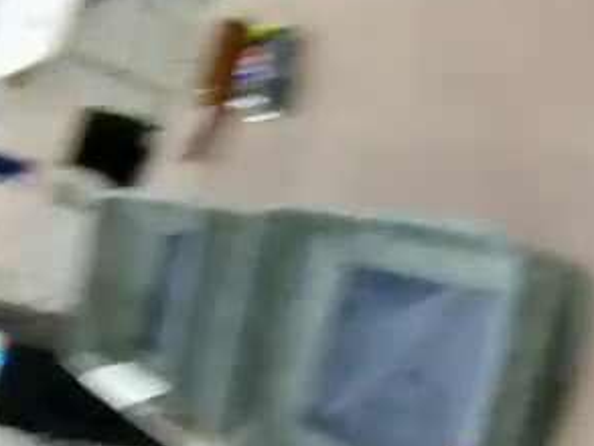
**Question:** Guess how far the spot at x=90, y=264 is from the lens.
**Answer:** Roughly 0.937m

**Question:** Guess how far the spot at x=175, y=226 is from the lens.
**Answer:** Roughly 0.891m

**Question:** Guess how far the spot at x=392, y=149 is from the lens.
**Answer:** Roughly 0.699m

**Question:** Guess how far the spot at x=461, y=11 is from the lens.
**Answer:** Roughly 0.676m

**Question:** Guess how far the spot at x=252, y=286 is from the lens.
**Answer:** Roughly 0.654m

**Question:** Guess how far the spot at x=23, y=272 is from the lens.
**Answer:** Roughly 1.912m

